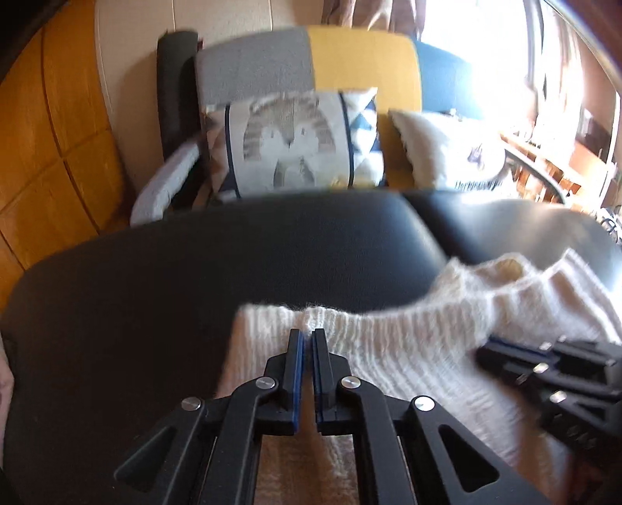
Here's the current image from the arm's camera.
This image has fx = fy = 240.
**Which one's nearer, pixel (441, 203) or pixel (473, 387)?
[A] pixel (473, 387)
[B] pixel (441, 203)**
[A] pixel (473, 387)

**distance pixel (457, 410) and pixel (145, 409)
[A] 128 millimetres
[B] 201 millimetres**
[B] 201 millimetres

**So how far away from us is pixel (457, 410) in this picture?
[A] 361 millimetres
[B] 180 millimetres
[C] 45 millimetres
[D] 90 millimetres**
[D] 90 millimetres

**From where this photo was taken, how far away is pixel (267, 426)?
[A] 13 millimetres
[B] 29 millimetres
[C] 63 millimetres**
[C] 63 millimetres

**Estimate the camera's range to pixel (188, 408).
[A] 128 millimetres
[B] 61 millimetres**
[B] 61 millimetres

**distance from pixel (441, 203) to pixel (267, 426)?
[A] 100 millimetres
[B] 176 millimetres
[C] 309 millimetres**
[C] 309 millimetres

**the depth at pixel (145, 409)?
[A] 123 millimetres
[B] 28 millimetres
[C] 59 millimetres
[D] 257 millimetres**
[A] 123 millimetres

